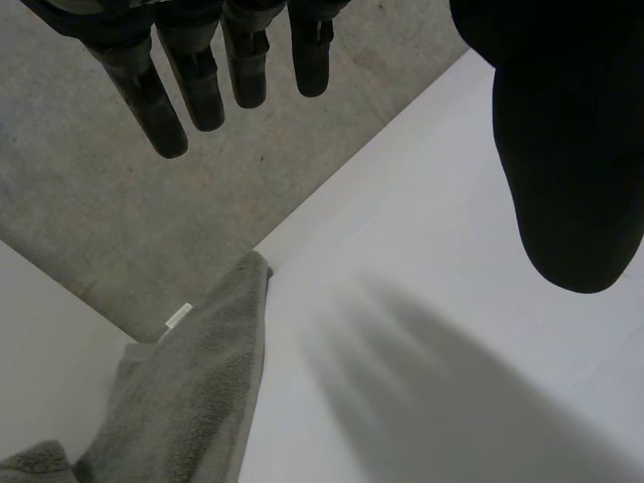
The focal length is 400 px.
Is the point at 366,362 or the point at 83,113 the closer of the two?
the point at 366,362

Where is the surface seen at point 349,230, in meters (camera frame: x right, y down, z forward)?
(0.030, -0.016, 0.453)

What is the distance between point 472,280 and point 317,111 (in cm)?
47.0

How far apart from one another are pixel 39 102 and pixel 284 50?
35.3 centimetres

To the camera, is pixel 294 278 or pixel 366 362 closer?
pixel 366 362

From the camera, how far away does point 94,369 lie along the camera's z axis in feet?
1.66

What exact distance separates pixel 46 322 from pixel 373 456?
0.48 meters

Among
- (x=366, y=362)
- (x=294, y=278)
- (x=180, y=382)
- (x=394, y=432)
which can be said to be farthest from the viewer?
(x=294, y=278)

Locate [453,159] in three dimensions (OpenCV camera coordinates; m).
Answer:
(0.135, -0.089, 0.410)

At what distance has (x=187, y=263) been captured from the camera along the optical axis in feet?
2.14

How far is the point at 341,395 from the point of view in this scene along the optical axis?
264mm

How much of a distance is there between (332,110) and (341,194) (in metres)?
0.17

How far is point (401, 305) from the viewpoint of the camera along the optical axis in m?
0.29

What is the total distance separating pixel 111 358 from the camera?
0.55m

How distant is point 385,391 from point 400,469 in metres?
0.05

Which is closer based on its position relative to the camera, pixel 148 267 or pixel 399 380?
pixel 399 380

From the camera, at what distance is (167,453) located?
11.67 inches

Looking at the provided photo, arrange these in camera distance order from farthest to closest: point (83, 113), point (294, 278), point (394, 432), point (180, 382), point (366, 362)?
point (83, 113)
point (294, 278)
point (180, 382)
point (366, 362)
point (394, 432)

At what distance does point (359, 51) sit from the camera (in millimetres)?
644

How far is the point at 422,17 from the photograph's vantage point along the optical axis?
0.66 m

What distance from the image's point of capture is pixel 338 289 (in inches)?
14.59

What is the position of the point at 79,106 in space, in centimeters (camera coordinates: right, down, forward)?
(-34.3, -19.6, 55.3)

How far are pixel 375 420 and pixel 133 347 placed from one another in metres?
0.38
